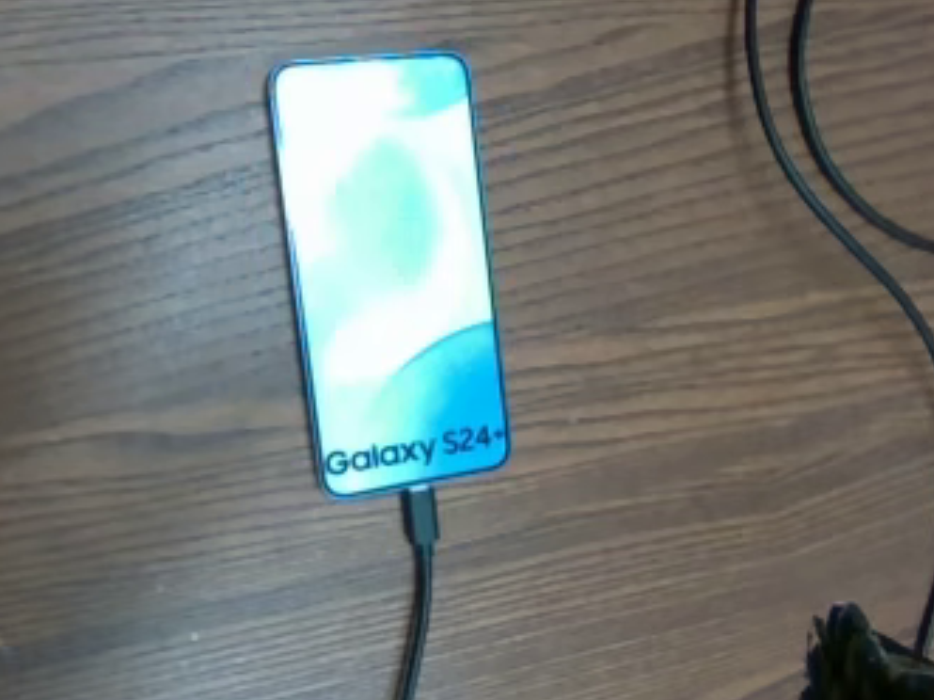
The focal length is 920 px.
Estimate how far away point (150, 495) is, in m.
0.325
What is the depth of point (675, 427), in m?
0.384
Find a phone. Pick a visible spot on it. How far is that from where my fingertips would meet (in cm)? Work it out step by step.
Where the fingertips would meet: pixel (374, 668), depth ≈ 9.5 cm
Phone: pixel (376, 145), depth ≈ 33.2 cm
Forward = object depth − fingertip depth = 33.2 − 9.5 = 23.7 cm
Right of the fingertips ≈ -0.1 cm
Down from the fingertips ≈ -10.5 cm
Distance = √(forward² + right² + down²) = √(23.7² + (-0.1)² + (-10.5)²) = 25.9 cm
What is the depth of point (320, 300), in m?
0.330
